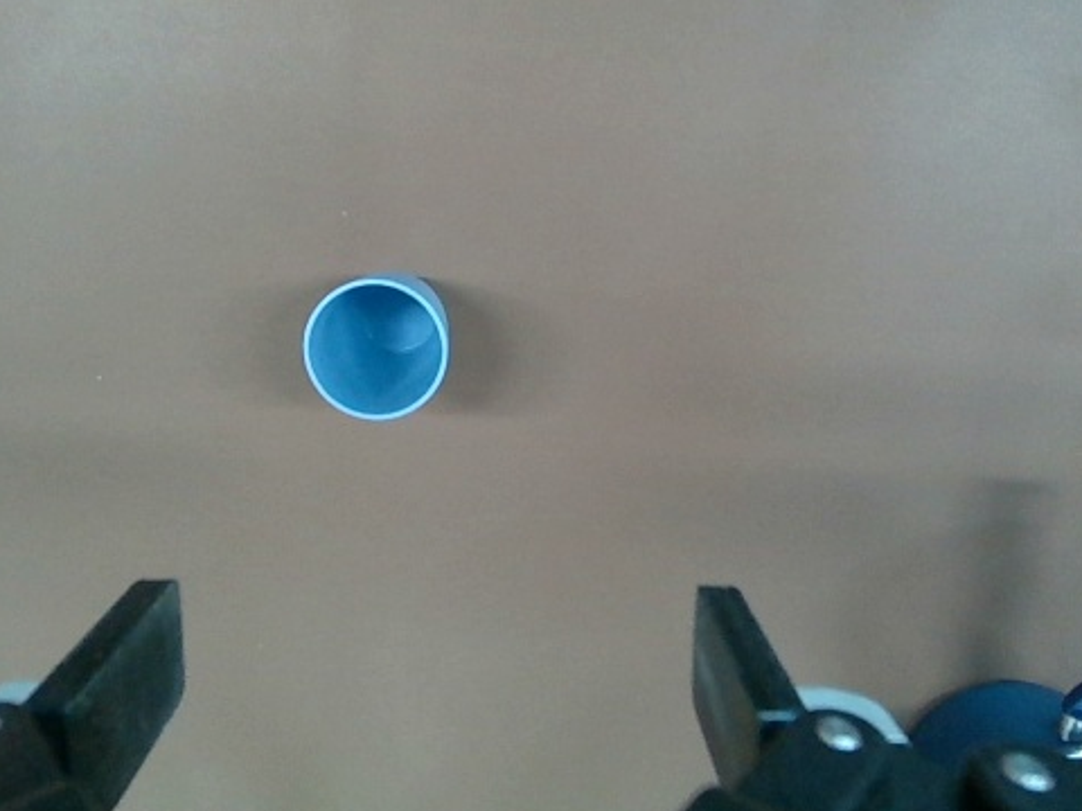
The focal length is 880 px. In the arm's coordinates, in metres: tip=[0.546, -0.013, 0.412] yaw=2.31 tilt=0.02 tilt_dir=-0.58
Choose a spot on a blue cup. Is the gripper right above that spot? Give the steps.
Blue cup: at (375, 341)
Where the gripper would land: (495, 304)
Gap right in the picture ≈ -0.079 m
Gap up in the picture ≈ -0.023 m
Picture right, in the arm's axes = (cos(yaw), sin(yaw)) = (cos(2.31), sin(2.31)) = (-0.674, 0.739)
Picture up, in the arm's axes = (-sin(yaw), cos(yaw)) = (-0.739, -0.674)
Move = gap right × picture right + gap up × picture up = -0.079 × (-0.674, 0.739) + (-0.023) × (-0.739, -0.674) = (0.070, -0.043) m
Goal = tip + move = (0.546, -0.013) + (0.070, -0.043) = (0.616, -0.056) m
Distance to move = √(0.070² + (-0.043)²) = 0.082 m
Lined up (within 0.02 m)? 0.082 ≥ 0.02, so no
